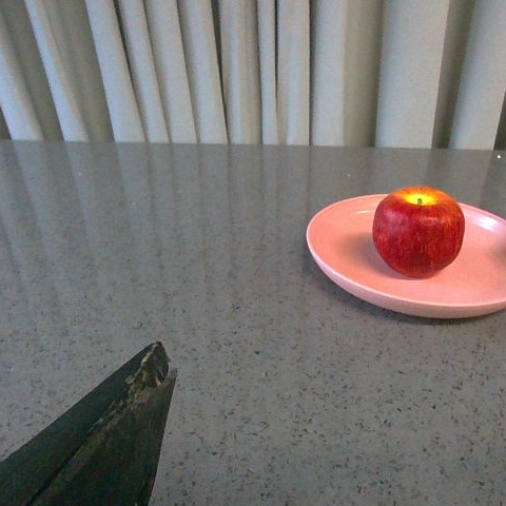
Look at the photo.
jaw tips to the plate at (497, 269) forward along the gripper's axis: 23 cm
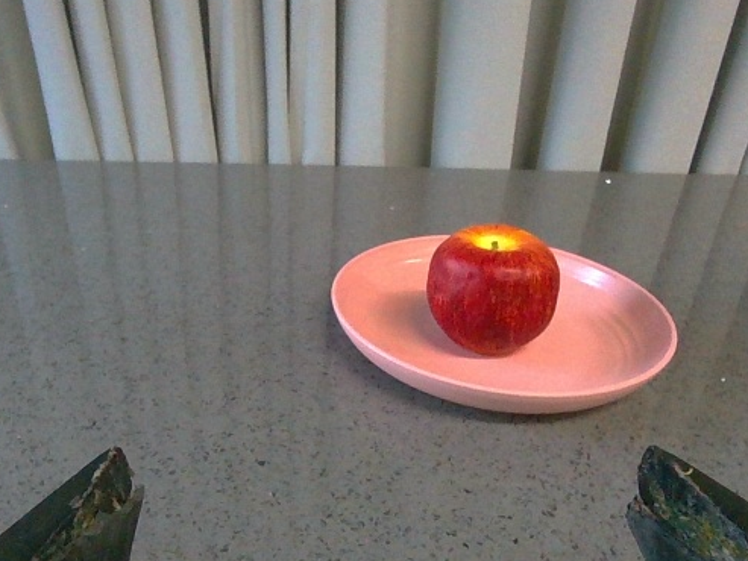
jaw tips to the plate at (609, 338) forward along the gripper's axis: 23 cm
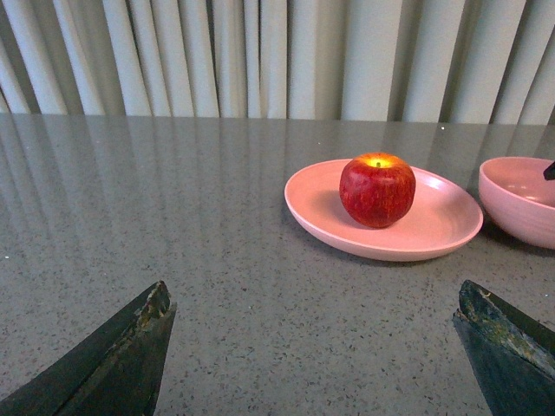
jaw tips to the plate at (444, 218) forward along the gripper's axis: 23 cm
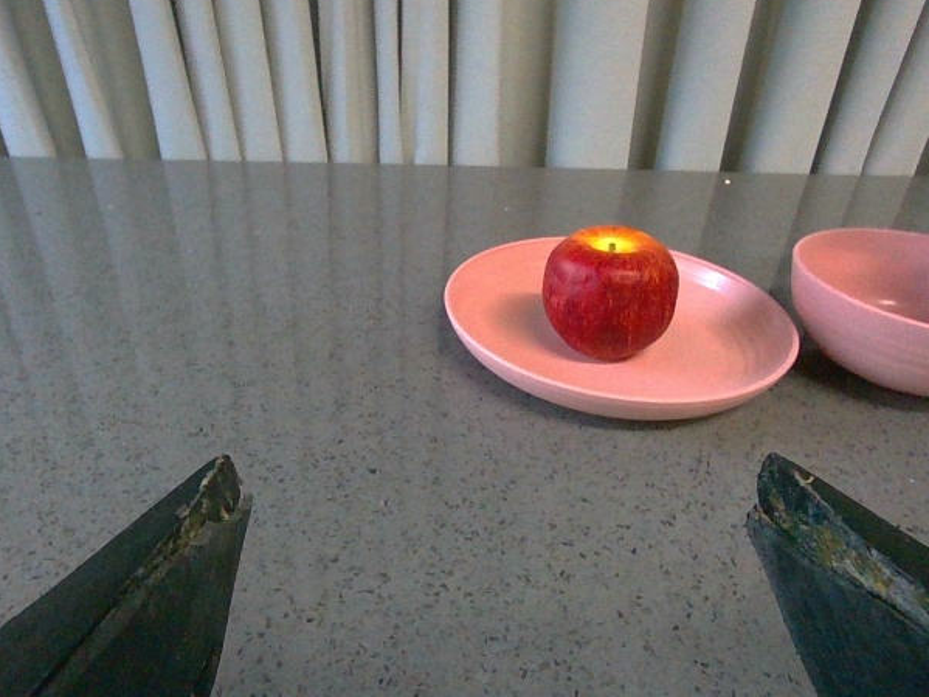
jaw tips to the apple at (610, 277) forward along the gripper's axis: 20 cm
